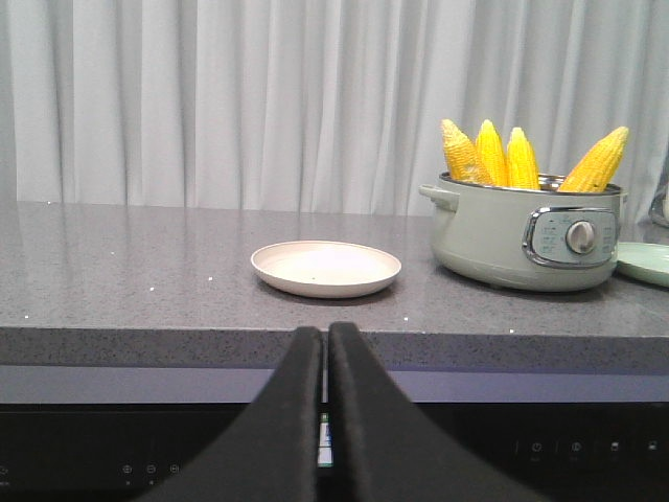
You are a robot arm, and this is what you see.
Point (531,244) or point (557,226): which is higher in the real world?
point (557,226)
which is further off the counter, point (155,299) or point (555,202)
point (555,202)
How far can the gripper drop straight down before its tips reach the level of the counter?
roughly 0.163 m
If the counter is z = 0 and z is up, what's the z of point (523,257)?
roughly 0.055 m
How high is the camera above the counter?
roughly 0.220 m
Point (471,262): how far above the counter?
roughly 0.036 m
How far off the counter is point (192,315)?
roughly 0.000 m
